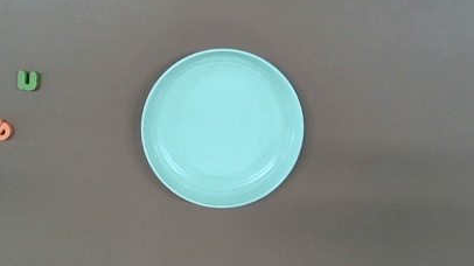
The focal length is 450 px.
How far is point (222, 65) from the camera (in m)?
0.55
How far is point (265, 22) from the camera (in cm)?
55.1
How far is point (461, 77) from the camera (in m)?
0.56
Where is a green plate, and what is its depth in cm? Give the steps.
Pixel: (224, 130)
Opposite edges: (140, 128), (304, 128)
Span in pixels = 304 − 140 = 164 px
Actual span ≈ 20.0 cm
Distance from the camera = focal length × actual span ÷ span in pixels = 450 × 20.0 ÷ 164 = 54.9 cm
